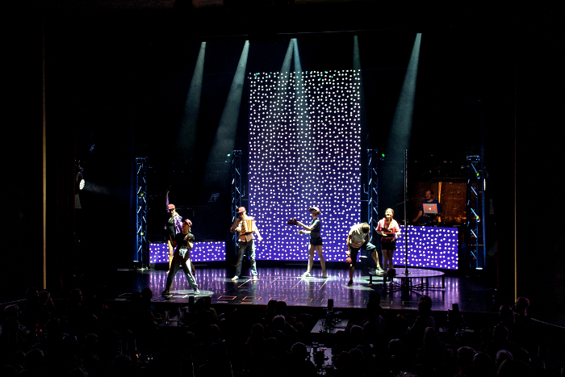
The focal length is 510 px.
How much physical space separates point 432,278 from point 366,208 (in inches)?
131

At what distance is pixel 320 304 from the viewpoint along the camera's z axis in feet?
29.9

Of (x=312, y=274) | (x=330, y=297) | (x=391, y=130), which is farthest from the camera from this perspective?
(x=391, y=130)

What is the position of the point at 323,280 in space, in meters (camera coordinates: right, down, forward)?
(0.97, 2.18, 12.10)

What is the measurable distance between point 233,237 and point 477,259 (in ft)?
21.6

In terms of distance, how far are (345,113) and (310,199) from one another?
2656mm

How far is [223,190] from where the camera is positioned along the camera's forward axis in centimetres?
1617

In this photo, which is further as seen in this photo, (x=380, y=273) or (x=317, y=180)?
(x=317, y=180)

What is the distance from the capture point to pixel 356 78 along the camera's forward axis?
47.1 feet

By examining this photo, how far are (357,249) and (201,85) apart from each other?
8.30m

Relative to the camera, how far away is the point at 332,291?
10.6 m

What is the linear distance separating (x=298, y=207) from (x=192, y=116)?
4.72 metres

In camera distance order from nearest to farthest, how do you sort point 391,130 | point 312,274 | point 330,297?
point 330,297 → point 312,274 → point 391,130

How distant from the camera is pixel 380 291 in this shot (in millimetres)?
10711

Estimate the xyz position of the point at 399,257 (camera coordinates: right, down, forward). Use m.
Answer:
(3.15, 1.88, 13.81)

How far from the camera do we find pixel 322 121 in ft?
48.1

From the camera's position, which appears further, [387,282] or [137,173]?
[137,173]

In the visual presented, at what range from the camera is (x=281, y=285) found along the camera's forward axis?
37.7 feet

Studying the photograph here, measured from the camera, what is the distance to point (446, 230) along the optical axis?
43.3 ft

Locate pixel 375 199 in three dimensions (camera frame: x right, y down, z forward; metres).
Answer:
(2.84, 0.34, 15.59)

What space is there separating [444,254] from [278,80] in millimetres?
6702

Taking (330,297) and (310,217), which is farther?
(310,217)

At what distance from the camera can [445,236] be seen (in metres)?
13.2
